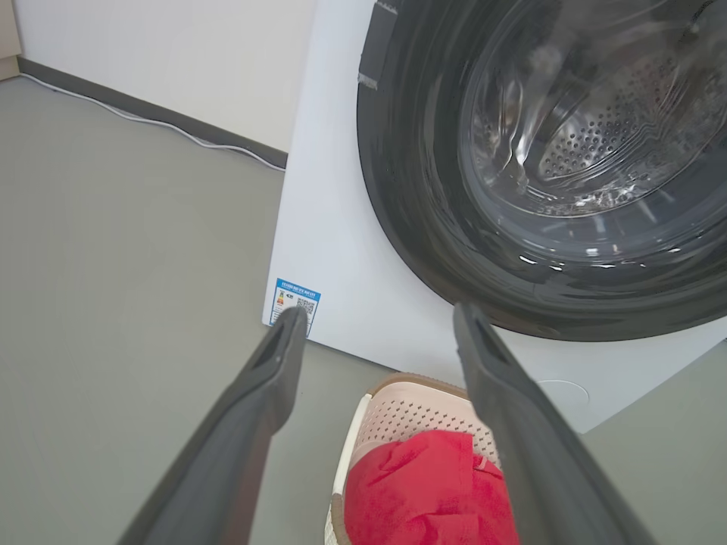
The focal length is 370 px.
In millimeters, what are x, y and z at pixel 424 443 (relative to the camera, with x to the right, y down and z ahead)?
(83, 237, 499)

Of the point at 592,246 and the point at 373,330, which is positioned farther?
the point at 373,330

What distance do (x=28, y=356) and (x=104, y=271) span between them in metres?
0.191

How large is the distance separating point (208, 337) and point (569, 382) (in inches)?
23.71

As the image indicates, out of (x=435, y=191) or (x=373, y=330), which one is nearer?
(x=435, y=191)

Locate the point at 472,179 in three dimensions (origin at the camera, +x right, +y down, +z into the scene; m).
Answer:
(0.119, -0.104, 0.408)

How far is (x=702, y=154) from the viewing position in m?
0.380

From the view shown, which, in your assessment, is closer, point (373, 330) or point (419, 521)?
point (419, 521)

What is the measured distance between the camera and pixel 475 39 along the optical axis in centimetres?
32.9

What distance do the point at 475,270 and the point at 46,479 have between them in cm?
57.3

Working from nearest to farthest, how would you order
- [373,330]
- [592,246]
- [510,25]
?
[510,25]
[592,246]
[373,330]

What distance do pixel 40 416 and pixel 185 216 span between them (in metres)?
0.481

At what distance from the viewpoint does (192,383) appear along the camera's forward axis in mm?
564

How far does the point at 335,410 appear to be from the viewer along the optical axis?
23.12 inches

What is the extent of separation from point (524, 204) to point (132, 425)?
0.582m

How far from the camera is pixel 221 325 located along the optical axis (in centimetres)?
65.5

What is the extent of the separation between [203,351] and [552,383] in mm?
573

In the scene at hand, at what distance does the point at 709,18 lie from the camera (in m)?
0.302

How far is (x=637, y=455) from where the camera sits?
67.0 cm

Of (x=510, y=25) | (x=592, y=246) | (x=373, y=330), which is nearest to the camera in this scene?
(x=510, y=25)

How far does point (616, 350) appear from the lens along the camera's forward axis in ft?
1.666

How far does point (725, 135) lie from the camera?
1.190ft

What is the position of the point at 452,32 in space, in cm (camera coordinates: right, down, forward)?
(7.8, -21.3, 32.7)
